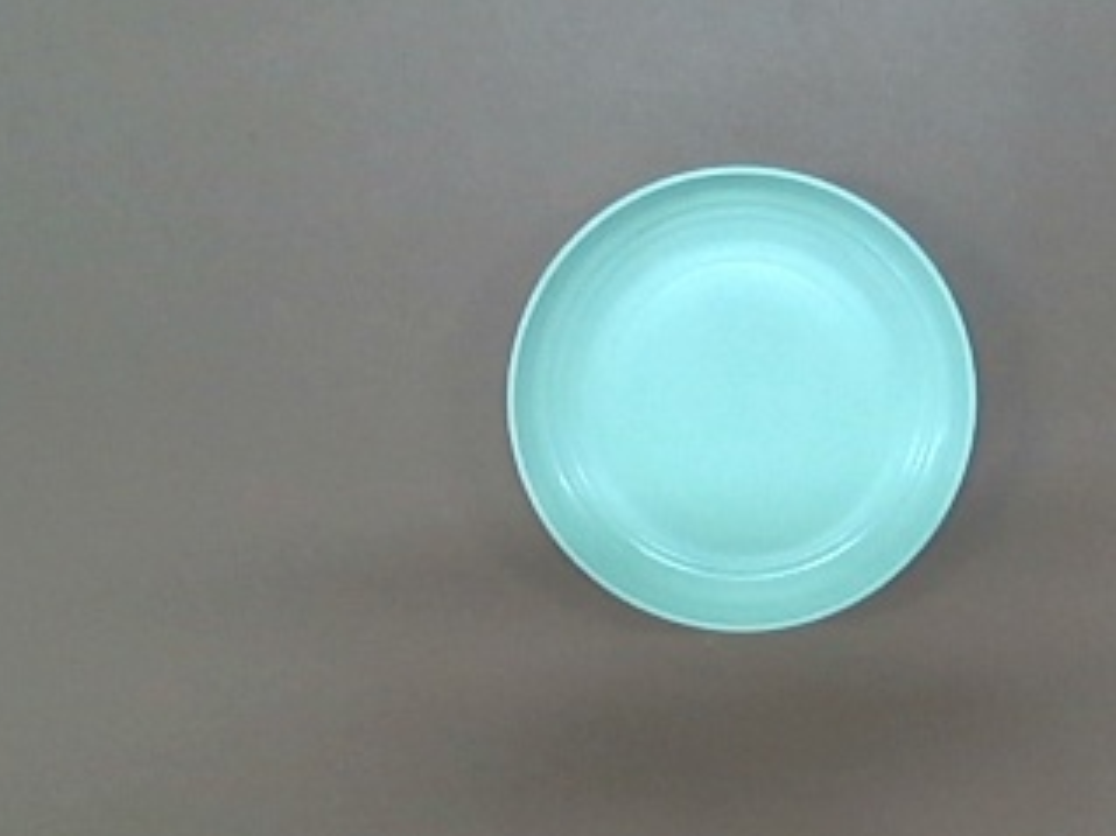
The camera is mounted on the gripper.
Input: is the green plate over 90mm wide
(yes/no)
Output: yes
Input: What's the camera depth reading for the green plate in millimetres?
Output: 582mm
